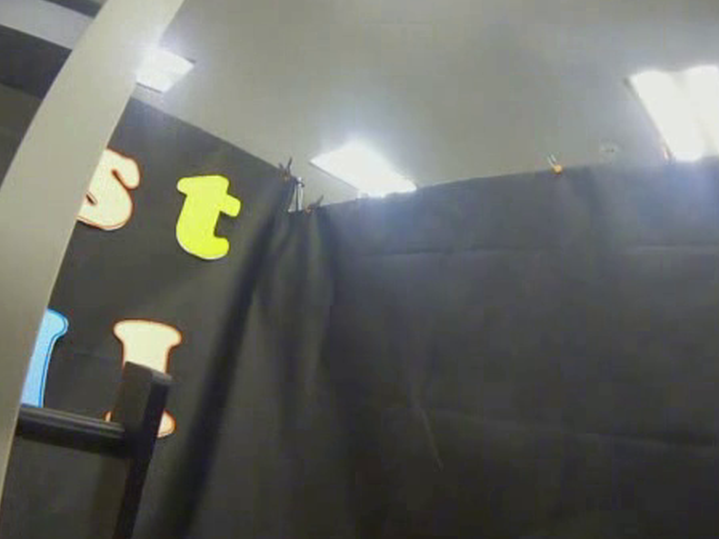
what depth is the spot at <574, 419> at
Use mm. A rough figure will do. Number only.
813
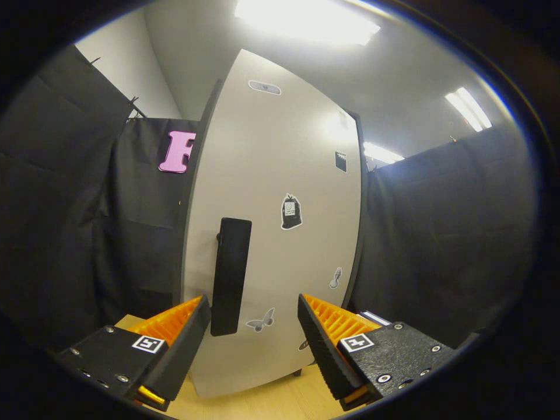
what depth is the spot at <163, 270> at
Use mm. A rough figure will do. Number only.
698
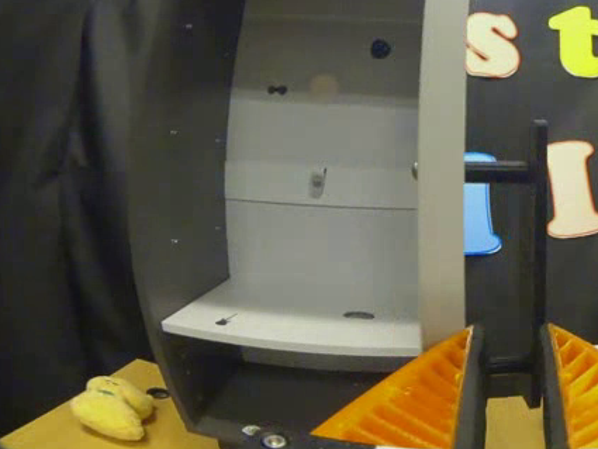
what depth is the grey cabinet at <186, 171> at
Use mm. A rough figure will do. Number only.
679
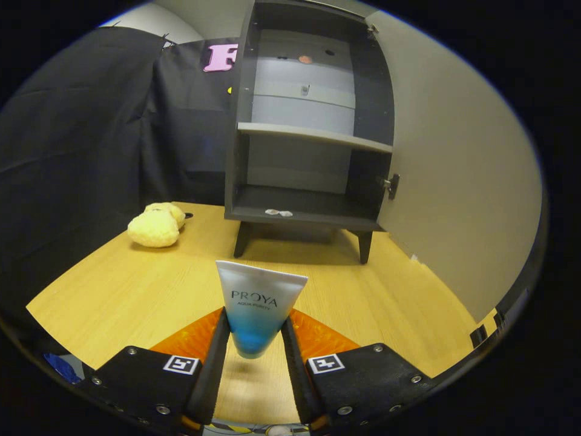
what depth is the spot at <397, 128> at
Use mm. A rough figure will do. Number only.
341
